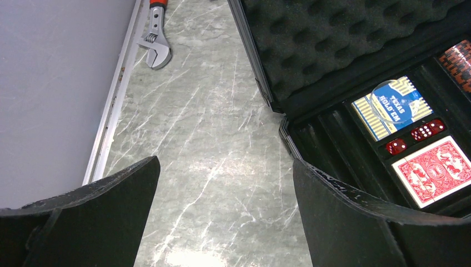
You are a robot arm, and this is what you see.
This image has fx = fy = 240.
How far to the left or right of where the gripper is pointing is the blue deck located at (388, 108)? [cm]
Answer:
Compared with the fingertips, the blue deck located at (388, 108) sits off to the side by 22.3 cm right.
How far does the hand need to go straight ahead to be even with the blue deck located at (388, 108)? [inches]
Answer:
To be level with the blue deck located at (388, 108), the gripper must still advance 6.4 in.
